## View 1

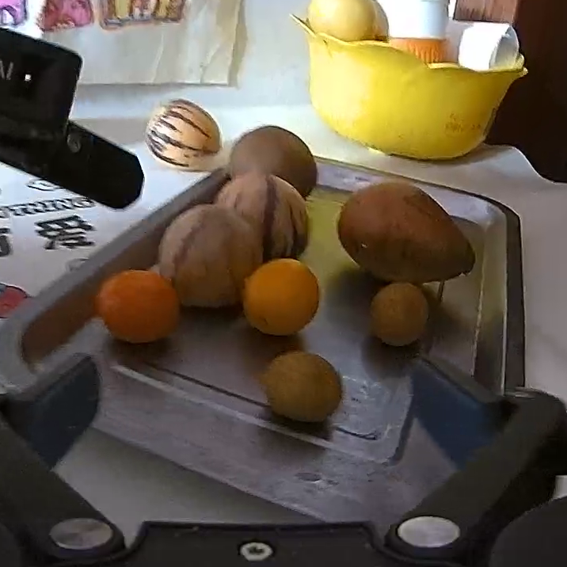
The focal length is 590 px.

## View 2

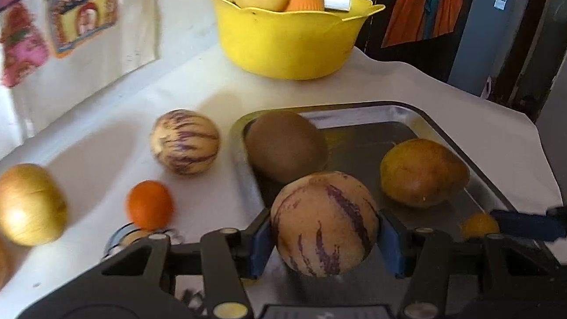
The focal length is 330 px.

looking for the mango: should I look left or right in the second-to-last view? right
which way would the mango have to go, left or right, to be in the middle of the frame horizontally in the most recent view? left
